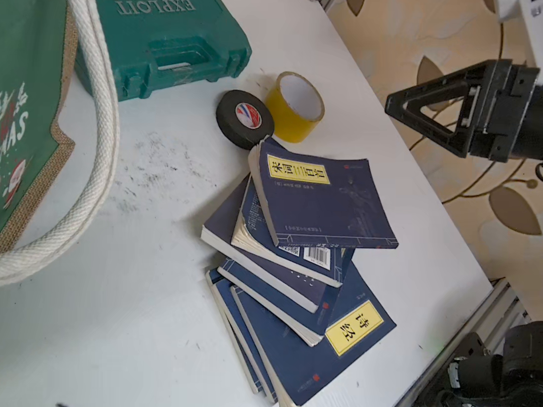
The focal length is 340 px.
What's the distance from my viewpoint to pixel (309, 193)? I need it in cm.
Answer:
Looks like 42.1 centimeters.
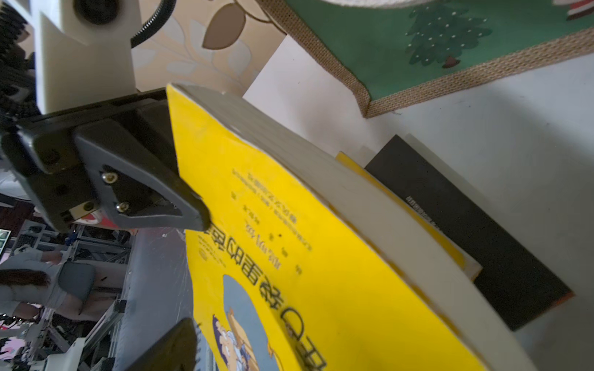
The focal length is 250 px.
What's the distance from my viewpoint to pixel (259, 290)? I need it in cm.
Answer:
Looks like 11.2 centimeters.
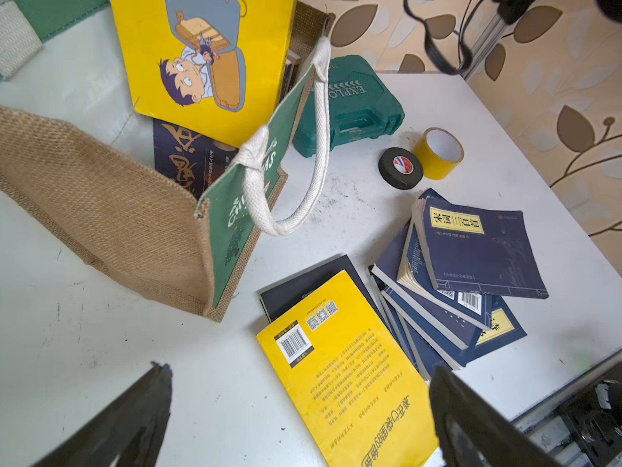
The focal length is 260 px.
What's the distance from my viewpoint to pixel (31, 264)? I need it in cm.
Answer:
Looks like 30.1 centimeters.
